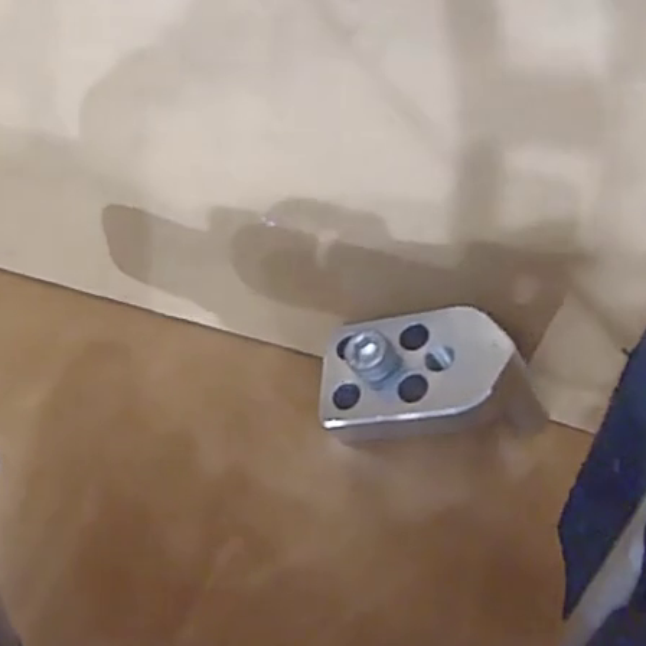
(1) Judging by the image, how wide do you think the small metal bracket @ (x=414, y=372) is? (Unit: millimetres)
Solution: 25 millimetres
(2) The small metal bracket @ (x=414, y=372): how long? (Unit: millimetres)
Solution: 43 millimetres
